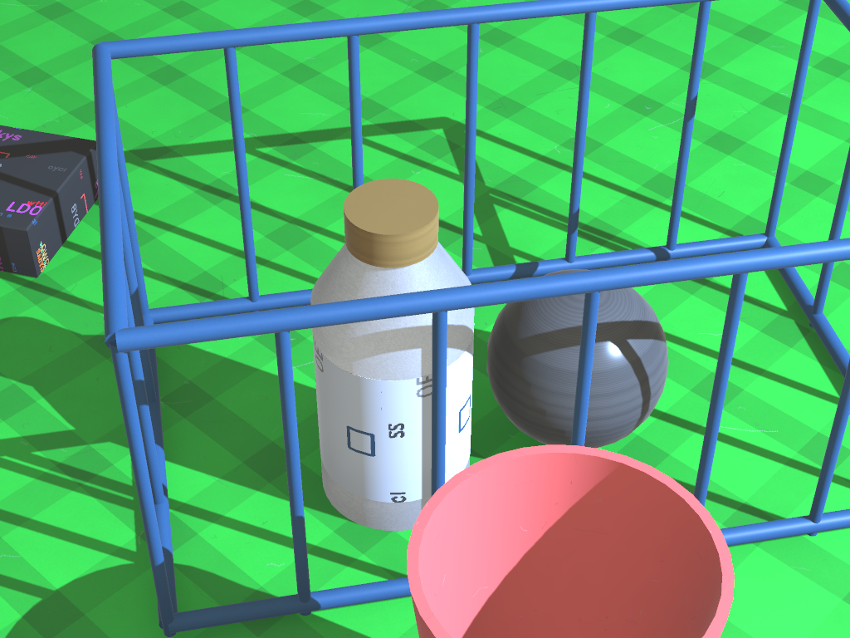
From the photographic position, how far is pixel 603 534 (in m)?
0.407

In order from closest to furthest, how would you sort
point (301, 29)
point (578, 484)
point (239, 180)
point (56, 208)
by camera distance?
point (578, 484) < point (301, 29) < point (239, 180) < point (56, 208)

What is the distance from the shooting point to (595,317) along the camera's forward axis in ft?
1.394

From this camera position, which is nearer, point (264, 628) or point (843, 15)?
point (264, 628)

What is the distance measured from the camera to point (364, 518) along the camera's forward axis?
1.689 ft

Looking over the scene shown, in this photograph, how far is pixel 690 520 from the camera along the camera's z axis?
0.381m

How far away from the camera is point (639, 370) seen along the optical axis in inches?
19.99

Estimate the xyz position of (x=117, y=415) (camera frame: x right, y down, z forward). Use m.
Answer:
(-0.119, 0.037, 0.560)

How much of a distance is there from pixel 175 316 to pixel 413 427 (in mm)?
155

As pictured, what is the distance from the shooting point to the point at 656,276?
418mm

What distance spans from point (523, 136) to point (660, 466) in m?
0.225

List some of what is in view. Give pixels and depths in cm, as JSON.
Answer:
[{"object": "ball", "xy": [549, 365], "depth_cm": 50.4}]

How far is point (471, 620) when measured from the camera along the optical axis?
0.416 metres

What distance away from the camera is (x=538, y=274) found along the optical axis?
62.0 centimetres

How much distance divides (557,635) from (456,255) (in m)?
0.239

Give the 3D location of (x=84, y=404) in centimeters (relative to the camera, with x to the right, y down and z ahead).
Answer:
(-13.3, 3.3, 56.4)

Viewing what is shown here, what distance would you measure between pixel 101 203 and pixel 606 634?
0.200 m

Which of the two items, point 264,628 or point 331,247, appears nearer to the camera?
point 264,628
